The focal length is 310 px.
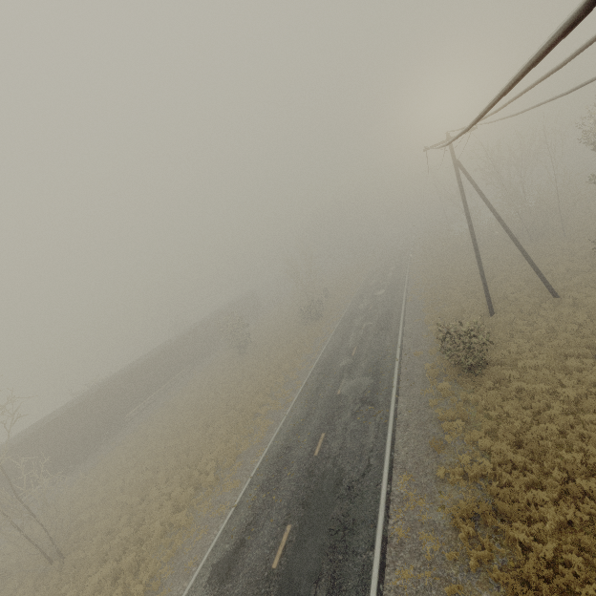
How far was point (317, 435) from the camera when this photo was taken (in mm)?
16556

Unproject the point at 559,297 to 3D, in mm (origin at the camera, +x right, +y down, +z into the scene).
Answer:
(16135, -13, 18846)

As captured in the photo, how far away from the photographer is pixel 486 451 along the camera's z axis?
1159 centimetres

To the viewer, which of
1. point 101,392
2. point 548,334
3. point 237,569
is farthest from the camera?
point 101,392

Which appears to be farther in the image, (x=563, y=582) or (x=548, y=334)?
(x=548, y=334)

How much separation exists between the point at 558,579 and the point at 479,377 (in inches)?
342

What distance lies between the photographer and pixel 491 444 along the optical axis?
38.1 feet

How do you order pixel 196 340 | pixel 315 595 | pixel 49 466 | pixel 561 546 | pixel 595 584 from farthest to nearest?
pixel 196 340 > pixel 49 466 > pixel 315 595 > pixel 561 546 > pixel 595 584

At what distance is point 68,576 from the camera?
48.6 ft

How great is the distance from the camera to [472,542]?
9.03m

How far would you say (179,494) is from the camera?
1716 centimetres

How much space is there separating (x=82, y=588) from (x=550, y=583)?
61.0 ft

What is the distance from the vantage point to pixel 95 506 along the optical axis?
65.3 ft

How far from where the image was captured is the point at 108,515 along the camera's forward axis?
18.2m

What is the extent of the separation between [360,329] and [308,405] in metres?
11.1

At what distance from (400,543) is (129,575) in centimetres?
1205

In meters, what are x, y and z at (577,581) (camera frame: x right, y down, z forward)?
(6.77, 6.86, 7.35)

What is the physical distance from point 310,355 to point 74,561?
1997 centimetres

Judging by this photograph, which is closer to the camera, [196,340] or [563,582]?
[563,582]

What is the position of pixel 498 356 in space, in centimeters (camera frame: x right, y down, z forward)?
(1067, 314, 1625)

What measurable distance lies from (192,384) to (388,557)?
2985 centimetres

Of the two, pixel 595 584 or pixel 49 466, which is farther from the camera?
pixel 49 466
